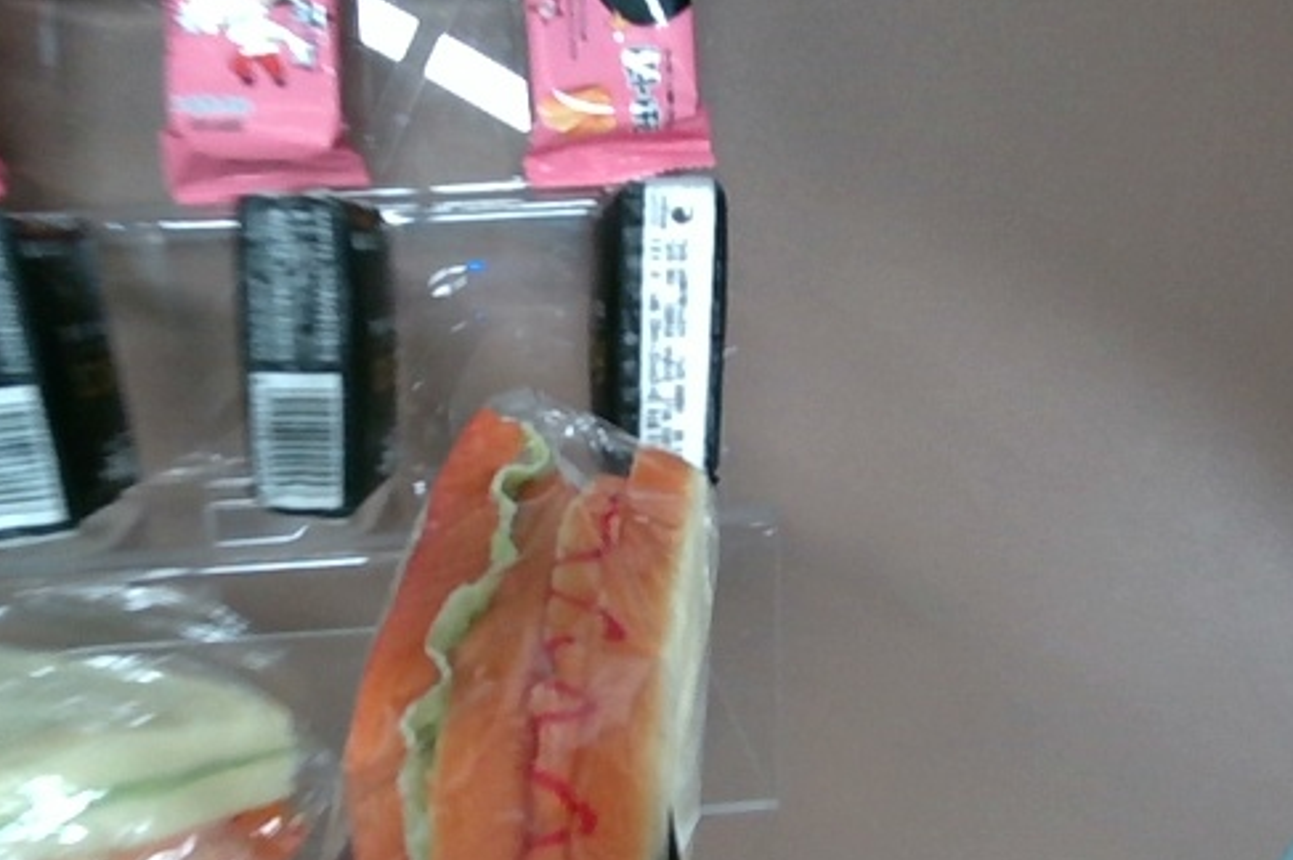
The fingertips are 23.8 centimeters off the table.
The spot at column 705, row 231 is 14.2 centimeters above the table.
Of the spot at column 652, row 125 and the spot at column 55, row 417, the spot at column 652, row 125 is lower.
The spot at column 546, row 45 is 6.3 centimeters above the table.
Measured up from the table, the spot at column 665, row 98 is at 6.2 centimeters.
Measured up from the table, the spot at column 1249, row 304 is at 0.0 centimeters.
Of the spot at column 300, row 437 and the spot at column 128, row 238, the spot at column 300, row 437 is higher.
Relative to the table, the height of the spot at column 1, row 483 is 14.0 centimeters.
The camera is 37.9 centimeters above the table.
